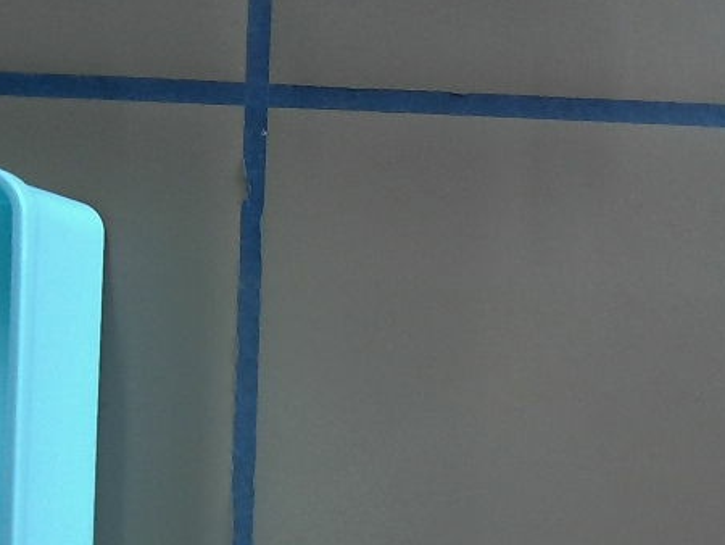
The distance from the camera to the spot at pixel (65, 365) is 28.2 centimeters.
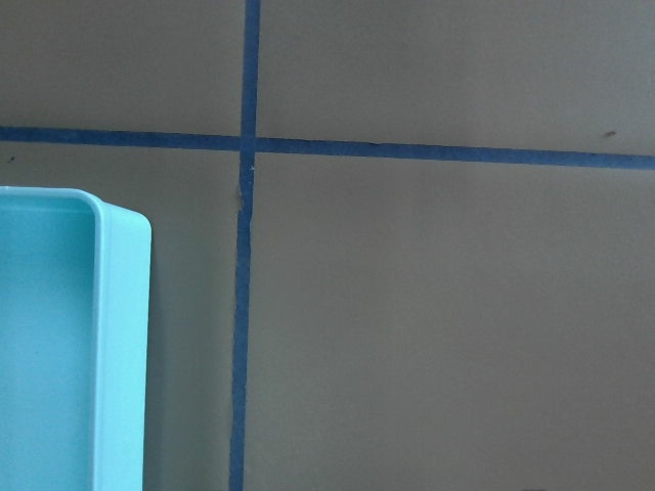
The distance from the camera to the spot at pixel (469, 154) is 33.8 centimeters.
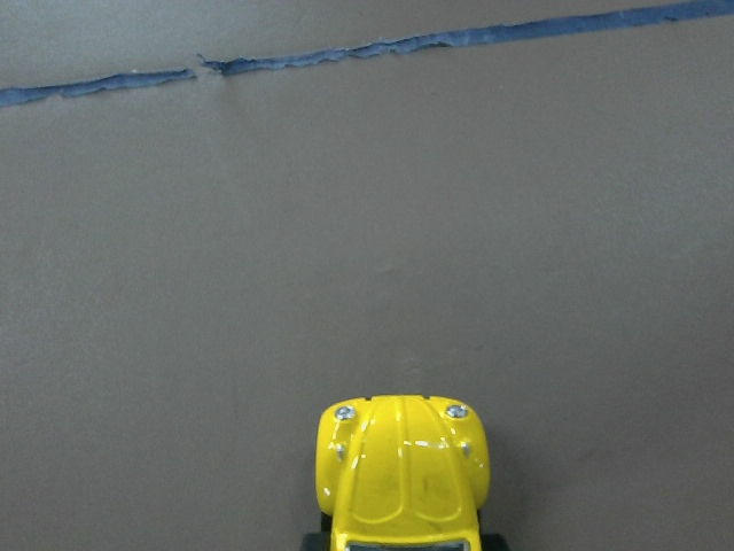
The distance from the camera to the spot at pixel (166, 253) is 20.1 centimeters.
